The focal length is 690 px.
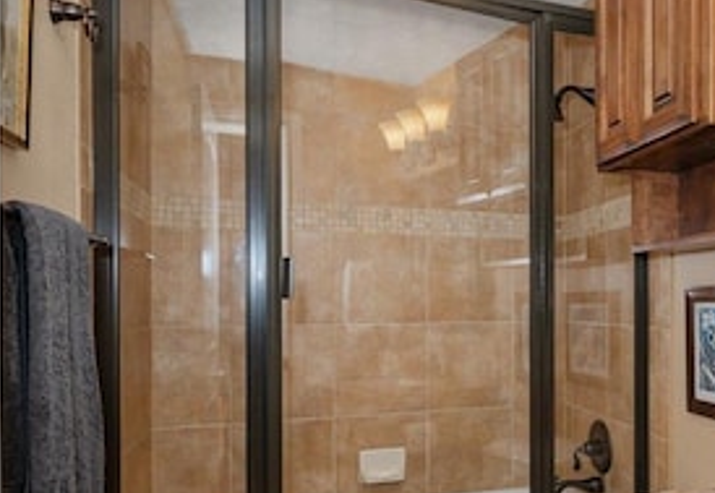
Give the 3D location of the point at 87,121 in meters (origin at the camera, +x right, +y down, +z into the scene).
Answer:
(-0.60, -0.29, 1.93)

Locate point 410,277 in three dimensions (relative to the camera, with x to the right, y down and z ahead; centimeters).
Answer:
(22, 12, 260)

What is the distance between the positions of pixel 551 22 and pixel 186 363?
62.4 inches

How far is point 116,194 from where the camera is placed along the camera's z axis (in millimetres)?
2020

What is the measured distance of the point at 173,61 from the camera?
226 cm

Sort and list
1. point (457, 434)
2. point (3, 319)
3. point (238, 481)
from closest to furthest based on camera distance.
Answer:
point (3, 319)
point (238, 481)
point (457, 434)

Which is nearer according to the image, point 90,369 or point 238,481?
point 90,369

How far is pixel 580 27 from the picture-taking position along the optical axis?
2.32m

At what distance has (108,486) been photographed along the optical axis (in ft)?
6.36

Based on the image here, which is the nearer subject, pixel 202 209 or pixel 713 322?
pixel 713 322

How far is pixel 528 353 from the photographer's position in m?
2.33

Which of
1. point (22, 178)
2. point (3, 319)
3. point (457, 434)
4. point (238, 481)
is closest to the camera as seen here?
point (3, 319)

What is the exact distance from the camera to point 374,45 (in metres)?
2.54

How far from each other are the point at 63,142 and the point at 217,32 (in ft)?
2.12

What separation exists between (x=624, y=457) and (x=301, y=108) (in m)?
1.63

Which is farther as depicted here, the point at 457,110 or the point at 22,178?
the point at 457,110

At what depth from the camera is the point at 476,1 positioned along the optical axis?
2.29 metres

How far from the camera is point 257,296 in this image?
6.92ft

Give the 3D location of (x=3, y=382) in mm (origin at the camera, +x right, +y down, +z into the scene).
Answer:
(-522, 220, 1252)

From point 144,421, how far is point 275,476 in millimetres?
399

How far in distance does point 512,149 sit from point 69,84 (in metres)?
1.32

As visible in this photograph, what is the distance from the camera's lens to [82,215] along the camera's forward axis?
6.10 ft

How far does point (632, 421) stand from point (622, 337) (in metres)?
0.28
